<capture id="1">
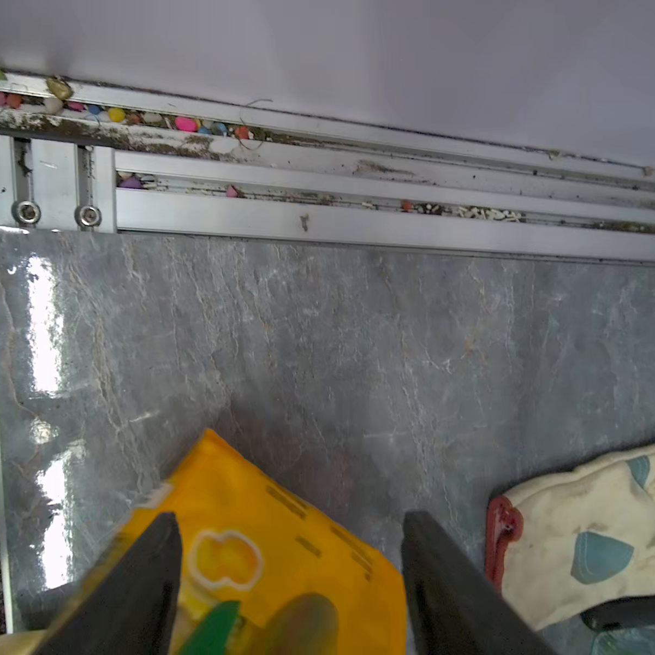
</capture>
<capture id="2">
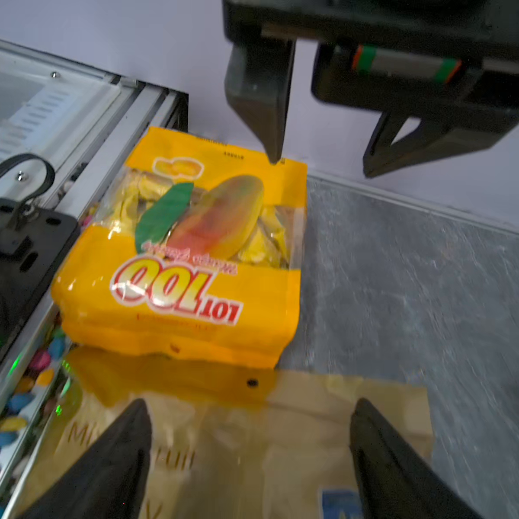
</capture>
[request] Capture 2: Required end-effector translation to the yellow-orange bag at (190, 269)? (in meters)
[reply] 0.033 left; 0.007 up; 0.081 forward
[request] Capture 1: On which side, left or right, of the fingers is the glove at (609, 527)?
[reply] right
